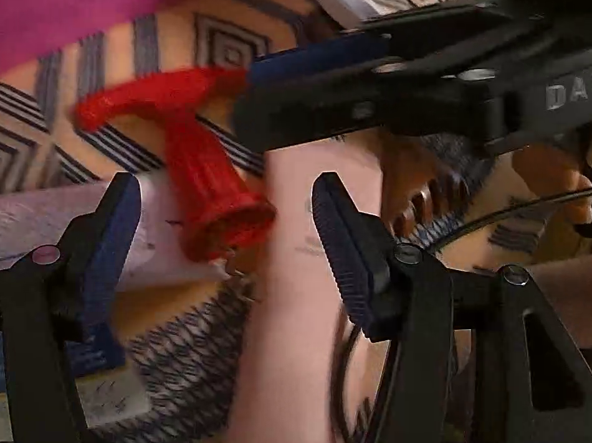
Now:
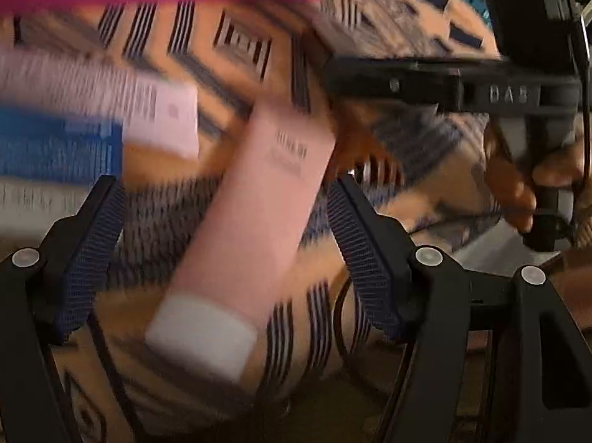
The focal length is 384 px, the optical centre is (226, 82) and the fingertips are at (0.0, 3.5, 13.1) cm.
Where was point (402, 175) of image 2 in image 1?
[468, 193]
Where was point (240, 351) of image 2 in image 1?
out of view
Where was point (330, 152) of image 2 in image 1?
[379, 191]
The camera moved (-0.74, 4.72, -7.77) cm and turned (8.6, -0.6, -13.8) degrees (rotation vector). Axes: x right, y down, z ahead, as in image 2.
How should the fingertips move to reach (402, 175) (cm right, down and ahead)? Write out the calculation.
In image 1: (468, 193)
Lens distortion: too large to triangulate
Estimated depth ≈ 23.9 cm
Right of the camera ≈ 12.1 cm
Down from the camera ≈ 6.4 cm
From the fingertips = (right, down, depth) − fingertips = (12.1, 6.4, 23.9) − (0.0, 3.5, 13.1) = (12.1, 2.9, 10.8) cm
Would closing now pinch that exact spot? no
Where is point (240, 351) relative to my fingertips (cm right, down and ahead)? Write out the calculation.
In image 1: out of view, so can't triangulate
Estimated depth ≈ 12.1 cm
Right of the camera ≈ 0.5 cm
Down from the camera ≈ 10.4 cm
From the fingertips = (right, down, depth) − fingertips = (0.5, 10.4, 12.1) − (0.0, 3.5, 13.1) = (0.5, 6.9, -1.0) cm
Would closing now pinch that exact spot? no
